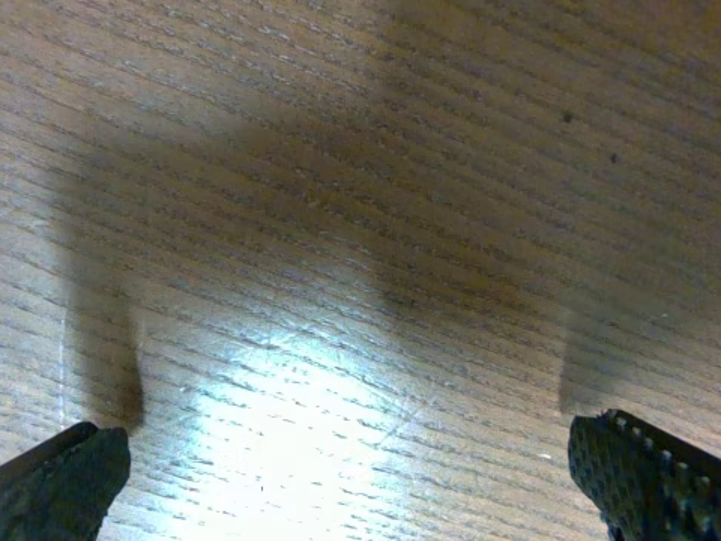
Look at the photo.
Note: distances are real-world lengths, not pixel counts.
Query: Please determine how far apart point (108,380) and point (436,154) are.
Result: 8 centimeters
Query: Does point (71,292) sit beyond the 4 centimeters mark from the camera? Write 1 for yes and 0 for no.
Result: 1
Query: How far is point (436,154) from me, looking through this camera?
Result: 9 centimeters
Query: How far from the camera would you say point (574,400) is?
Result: 11 centimeters
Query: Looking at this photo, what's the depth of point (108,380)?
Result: 10 centimeters
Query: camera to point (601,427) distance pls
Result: 9 centimeters
